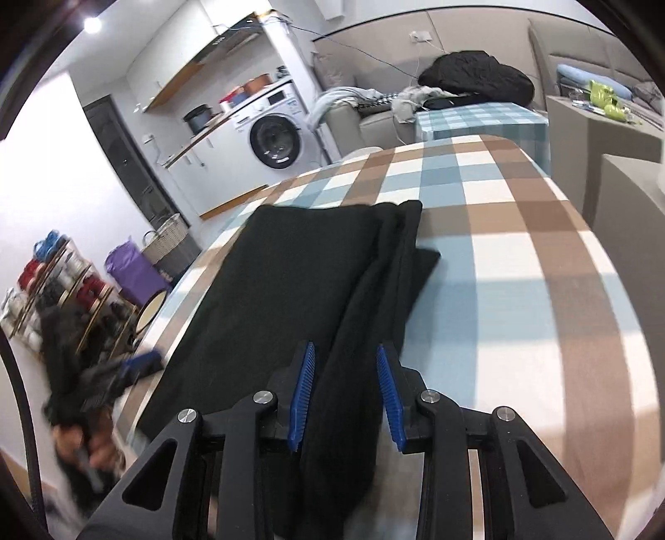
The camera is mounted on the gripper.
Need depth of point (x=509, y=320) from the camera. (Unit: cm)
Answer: 16.3 centimeters.
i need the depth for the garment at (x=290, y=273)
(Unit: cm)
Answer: 26.5 centimeters.
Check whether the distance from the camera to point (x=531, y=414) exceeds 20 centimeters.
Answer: No.
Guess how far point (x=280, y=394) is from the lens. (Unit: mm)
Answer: 78 millimeters.
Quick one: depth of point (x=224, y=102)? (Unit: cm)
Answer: 173.8 centimeters.
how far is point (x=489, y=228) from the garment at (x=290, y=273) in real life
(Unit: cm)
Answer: 22.2 centimeters.
